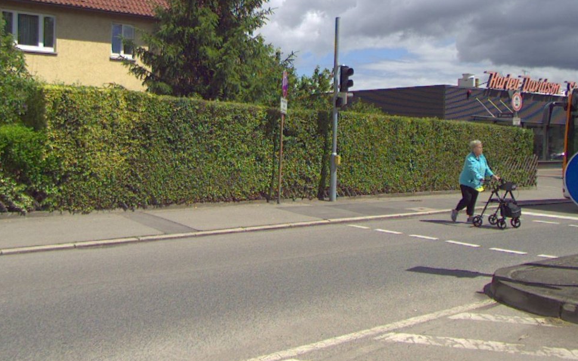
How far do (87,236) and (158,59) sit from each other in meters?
8.09

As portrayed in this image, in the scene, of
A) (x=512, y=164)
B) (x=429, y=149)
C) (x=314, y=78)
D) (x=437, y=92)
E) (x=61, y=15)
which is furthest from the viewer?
(x=437, y=92)

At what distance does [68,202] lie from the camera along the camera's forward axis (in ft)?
33.6

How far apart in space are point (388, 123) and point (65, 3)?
13869 millimetres

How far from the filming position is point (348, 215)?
38.7ft

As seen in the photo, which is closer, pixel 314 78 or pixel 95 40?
pixel 95 40

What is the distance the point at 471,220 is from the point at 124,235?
6.53 meters

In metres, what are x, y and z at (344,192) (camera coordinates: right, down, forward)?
(1.36, 0.26, 15.07)

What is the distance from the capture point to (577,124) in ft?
52.5

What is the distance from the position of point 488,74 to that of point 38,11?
2398 centimetres

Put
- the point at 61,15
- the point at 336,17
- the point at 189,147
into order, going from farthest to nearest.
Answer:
the point at 61,15 > the point at 336,17 > the point at 189,147

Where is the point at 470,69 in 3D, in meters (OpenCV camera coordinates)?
(12.38, -7.45, 42.20)

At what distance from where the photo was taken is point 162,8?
16627mm

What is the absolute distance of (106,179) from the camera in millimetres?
10595

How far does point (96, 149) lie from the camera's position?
34.1 ft

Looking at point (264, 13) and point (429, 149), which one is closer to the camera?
point (264, 13)

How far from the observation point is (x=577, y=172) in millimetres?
5919

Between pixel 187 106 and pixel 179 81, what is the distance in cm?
468

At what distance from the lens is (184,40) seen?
15.7 m

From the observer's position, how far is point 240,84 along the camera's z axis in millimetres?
16485

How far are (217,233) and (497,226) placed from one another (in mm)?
5127

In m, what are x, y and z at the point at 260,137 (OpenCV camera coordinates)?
(-0.65, -0.91, 13.01)

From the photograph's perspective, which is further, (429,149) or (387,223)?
(429,149)
